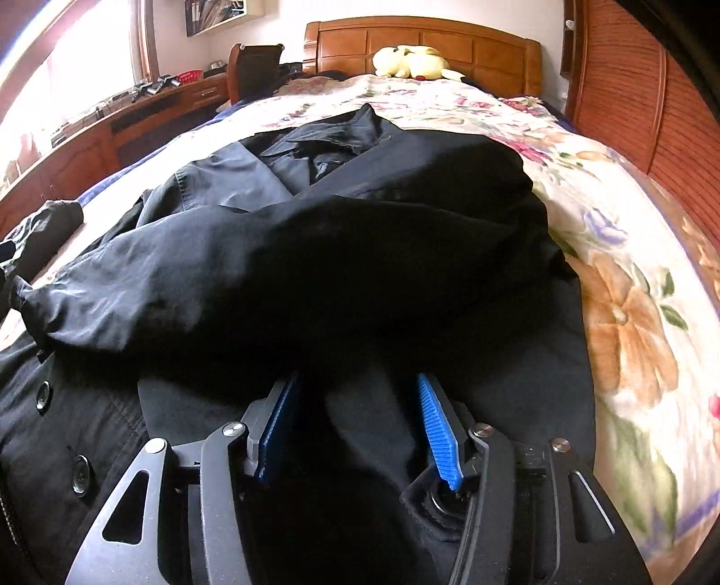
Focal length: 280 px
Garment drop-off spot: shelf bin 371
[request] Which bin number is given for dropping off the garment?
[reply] Bin 371
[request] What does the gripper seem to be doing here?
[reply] It seems to be folding or arranging a dark garment.
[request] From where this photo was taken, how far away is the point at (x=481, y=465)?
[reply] 6.3 cm
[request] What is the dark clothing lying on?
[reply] A bed with a floral cover
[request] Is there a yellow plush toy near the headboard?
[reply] Yes, a yellow plush toy is lying near the headboard.
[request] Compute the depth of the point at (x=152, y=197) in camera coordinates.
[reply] 21.2 cm
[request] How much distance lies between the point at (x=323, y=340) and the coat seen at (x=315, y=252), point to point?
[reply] 4.0 cm
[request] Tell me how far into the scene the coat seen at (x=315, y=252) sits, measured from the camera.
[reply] 11.2 cm
